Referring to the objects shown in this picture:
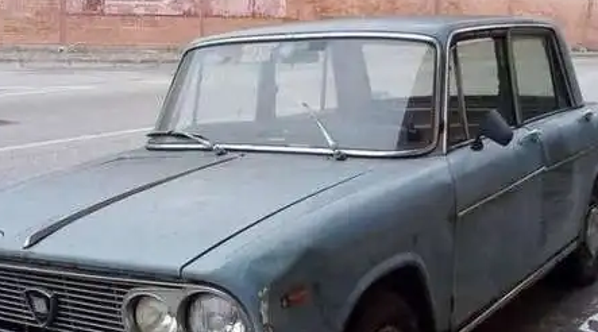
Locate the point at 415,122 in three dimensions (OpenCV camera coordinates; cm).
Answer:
(47, -18, 372)

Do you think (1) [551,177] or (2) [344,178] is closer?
(2) [344,178]

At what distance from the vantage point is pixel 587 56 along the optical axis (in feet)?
104

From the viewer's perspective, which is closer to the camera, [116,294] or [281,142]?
[116,294]

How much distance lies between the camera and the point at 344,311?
9.44 feet

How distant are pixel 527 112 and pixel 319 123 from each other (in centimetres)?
130

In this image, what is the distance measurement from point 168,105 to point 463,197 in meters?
1.56

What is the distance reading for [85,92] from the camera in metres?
16.7

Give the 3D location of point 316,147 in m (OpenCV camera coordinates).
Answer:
(0.07, -0.07, 3.75)

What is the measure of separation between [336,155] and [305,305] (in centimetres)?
104

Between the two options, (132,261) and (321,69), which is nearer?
(132,261)

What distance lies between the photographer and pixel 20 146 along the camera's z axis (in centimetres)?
1024

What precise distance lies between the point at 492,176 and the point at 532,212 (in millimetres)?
554

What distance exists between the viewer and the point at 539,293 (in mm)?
5383

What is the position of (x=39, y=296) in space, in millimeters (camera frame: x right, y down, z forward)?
(-846, 425, 2895)

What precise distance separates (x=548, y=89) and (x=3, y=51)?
22.6 meters

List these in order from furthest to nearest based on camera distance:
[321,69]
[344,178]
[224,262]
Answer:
[321,69], [344,178], [224,262]

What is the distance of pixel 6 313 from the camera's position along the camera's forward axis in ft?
9.89

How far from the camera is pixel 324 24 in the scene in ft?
13.8

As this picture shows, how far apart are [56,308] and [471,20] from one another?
95.1 inches

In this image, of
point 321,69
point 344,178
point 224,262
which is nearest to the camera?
point 224,262

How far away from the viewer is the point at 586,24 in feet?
117

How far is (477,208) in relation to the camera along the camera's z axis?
3730 millimetres
